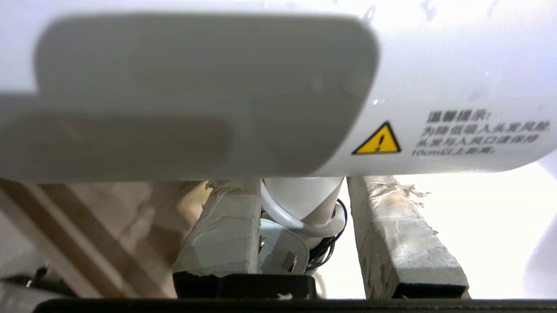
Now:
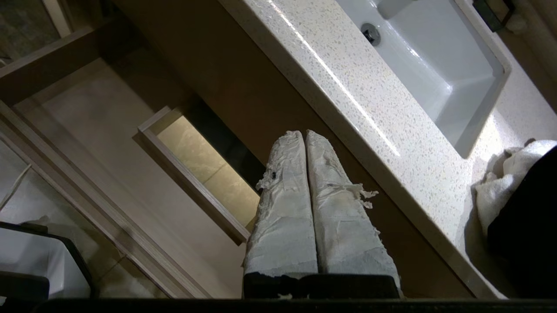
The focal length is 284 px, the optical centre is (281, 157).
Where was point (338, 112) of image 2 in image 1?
out of view
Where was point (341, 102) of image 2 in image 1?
out of view
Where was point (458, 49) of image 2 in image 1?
out of view
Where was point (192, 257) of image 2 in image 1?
out of view
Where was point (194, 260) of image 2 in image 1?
out of view
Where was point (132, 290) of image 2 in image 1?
out of view
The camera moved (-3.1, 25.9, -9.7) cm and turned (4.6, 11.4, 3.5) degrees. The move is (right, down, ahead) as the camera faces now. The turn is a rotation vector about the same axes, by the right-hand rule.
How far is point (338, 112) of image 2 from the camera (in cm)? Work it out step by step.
Match in image 1: out of view, so can't triangulate
Estimated depth ≈ 37.9 cm
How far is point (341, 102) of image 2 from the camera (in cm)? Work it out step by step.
Match in image 1: out of view, so can't triangulate
Estimated depth ≈ 38.0 cm
